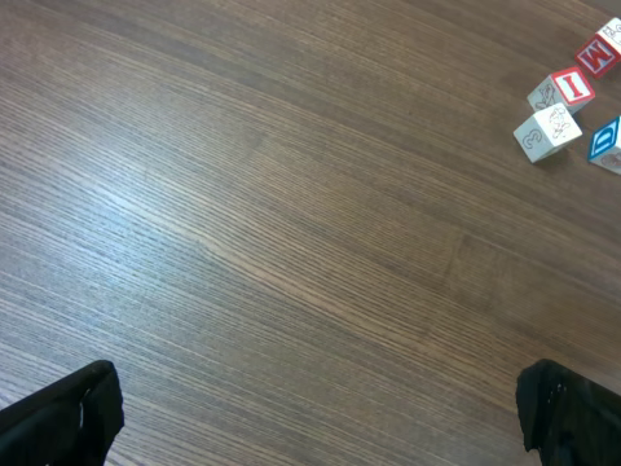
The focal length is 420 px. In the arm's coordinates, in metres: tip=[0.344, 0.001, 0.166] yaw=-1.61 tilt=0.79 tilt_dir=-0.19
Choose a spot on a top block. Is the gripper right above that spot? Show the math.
Top block: at (615, 40)
Spot straight below the gripper: (280, 375)
Offset right in the picture ≈ 0.269 m
Offset up in the picture ≈ 0.272 m
Picture right, in the arm's axes = (cos(yaw), sin(yaw)) = (cos(-1.61), sin(-1.61)) = (-0.039, -0.999)
Picture up, in the arm's axes = (-sin(yaw), cos(yaw)) = (0.999, -0.039)
Move = offset right * picture right + offset up * picture up = 0.269 * (-0.039, -0.999) + 0.272 * (0.999, -0.039) = (0.261, -0.279) m
Goal = tip + move = (0.344, 0.001) + (0.261, -0.279) = (0.605, -0.278) m
Length of the move = sqrt(0.261^2 + (-0.279)^2) = 0.382 m
Lined up (within 0.02 m)? 0.382 >= 0.02, so no
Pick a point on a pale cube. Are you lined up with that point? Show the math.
Pale cube: at (549, 130)
Spot straight below the gripper: (280, 375)
Offset right in the picture ≈ 0.192 m
Offset up in the picture ≈ 0.178 m
Picture right, in the arm's axes = (cos(yaw), sin(yaw)) = (cos(-1.61), sin(-1.61)) = (-0.039, -0.999)
Picture up, in the arm's axes = (-sin(yaw), cos(yaw)) = (0.999, -0.039)
Move = offset right * picture right + offset up * picture up = 0.192 * (-0.039, -0.999) + 0.178 * (0.999, -0.039) = (0.170, -0.199) m
Goal = tip + move = (0.344, 0.001) + (0.170, -0.199) = (0.514, -0.198) m
Length of the move = sqrt(0.170^2 + (-0.199)^2) = 0.262 m
Lined up (within 0.02 m)? 0.262 >= 0.02, so no
